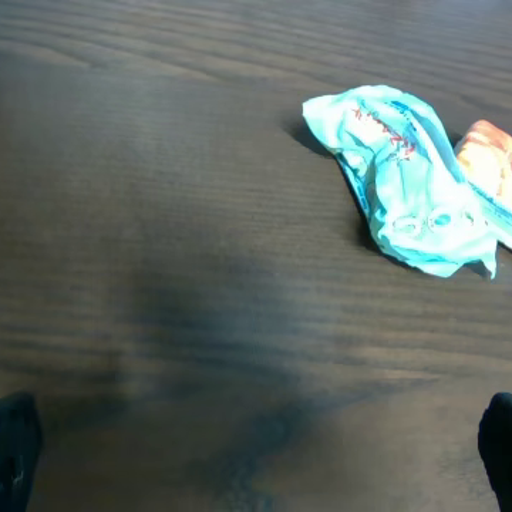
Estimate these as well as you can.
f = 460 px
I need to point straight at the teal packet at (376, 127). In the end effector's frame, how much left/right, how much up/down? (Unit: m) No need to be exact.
right 0.06 m / up 0.03 m
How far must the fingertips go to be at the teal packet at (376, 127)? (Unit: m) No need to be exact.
0.17 m
